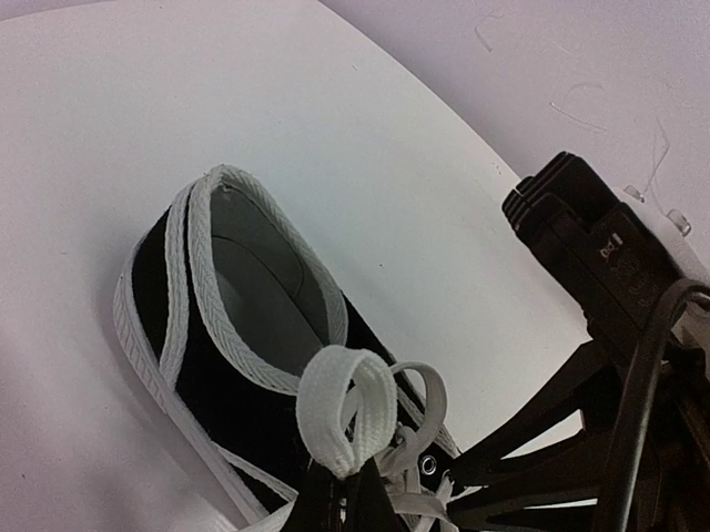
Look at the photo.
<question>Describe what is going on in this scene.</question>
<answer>A black canvas shoe with white trim rests on a pale, round-edged surface. Dark gripper fingers are at its laces, and one loop of lace stands up near the bottom of the view. A black mechanical device with a cable comes in from the right.</answer>
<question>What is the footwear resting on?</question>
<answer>A white surface</answer>
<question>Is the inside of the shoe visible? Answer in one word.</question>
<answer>Yes</answer>
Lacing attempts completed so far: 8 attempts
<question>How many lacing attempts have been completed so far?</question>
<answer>8 attempts</answer>
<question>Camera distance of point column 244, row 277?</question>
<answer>16.5cm.</answer>
